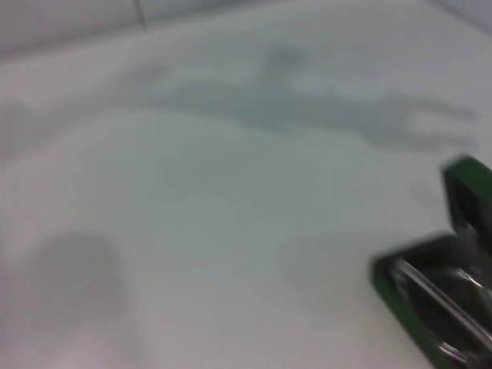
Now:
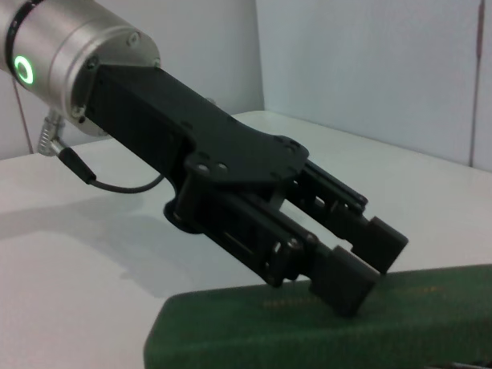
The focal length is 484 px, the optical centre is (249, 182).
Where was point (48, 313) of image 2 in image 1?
[187, 234]
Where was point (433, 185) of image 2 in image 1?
out of view
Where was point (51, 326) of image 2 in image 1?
[191, 247]
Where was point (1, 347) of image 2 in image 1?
[154, 263]
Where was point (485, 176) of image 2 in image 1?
out of view
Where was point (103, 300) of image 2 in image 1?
[231, 227]
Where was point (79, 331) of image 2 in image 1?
[213, 257]
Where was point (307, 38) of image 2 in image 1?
out of view
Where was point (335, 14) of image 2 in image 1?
out of view
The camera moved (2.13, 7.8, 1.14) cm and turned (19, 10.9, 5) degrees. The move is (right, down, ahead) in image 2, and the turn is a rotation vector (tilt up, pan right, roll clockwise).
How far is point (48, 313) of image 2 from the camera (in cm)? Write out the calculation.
Match in image 1: (187, 234)
Lens distortion: small
With the camera's turn undone = (187, 234) rotated by (-19, -10.9, -5) degrees = (91, 427)
Disparity in y = 427 - 313 = 114 px
Pixels from centre = 427 - 182 = 245 px
Depth = (focal length * move down - pixels from centre * move ahead) / disparity = (484 * 7.8 - 245 * 1.14) / 114 = (3775.2 - 279.3) / 114 = 3495.9 / 114 = 30.7 cm
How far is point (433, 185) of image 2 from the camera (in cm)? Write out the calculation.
Match in image 1: out of view, so can't triangulate
Depth by eye ~ 47.0 cm
